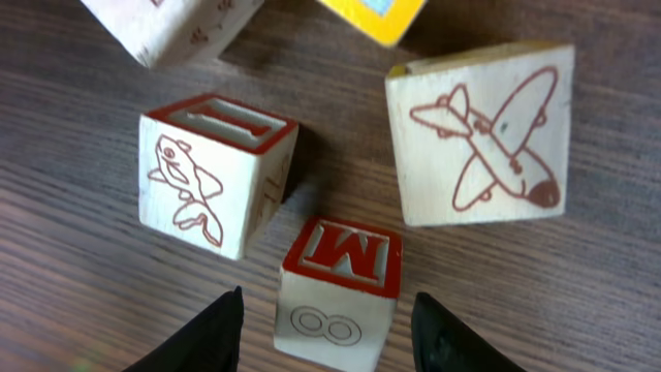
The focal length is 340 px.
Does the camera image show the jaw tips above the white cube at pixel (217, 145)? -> no
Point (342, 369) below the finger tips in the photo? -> yes
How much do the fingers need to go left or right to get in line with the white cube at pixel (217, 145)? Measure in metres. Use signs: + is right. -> -0.023
